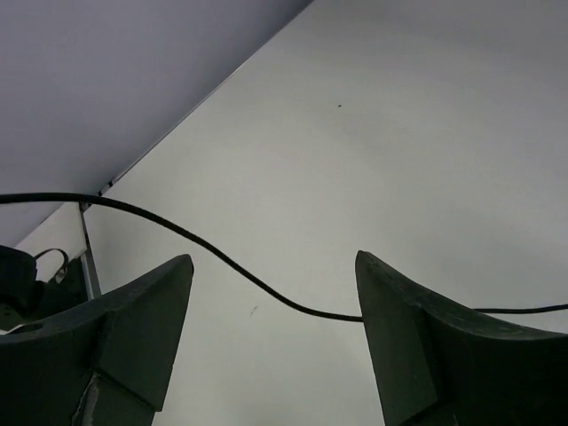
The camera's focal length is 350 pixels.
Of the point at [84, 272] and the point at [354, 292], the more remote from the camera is the point at [84, 272].
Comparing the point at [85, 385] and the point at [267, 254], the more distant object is the point at [267, 254].
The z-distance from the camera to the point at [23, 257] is 45 centimetres.
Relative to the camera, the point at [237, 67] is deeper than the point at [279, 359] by 39 centimetres.
